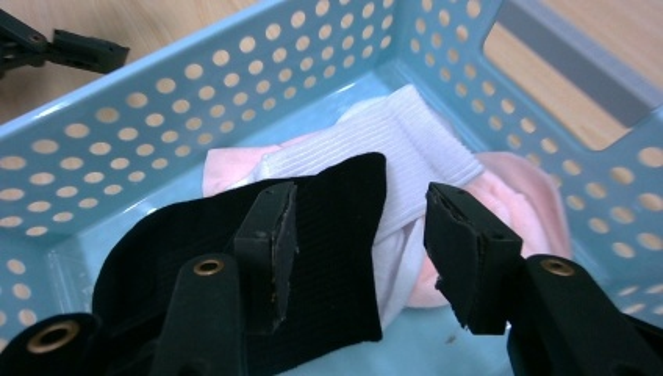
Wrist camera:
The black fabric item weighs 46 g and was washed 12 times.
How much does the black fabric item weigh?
46 g

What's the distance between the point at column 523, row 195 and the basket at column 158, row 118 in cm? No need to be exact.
From the point at column 523, row 195 to the basket at column 158, row 118 it is 20 centimeters.

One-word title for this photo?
Laundry

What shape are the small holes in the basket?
Round or oval

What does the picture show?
A dark gripper is positioned over black, white and pink fabric items in a light blue plastic basket with holes in its walls.

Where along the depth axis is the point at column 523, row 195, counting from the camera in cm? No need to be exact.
The point at column 523, row 195 has a depth from the camera of 18 centimeters.

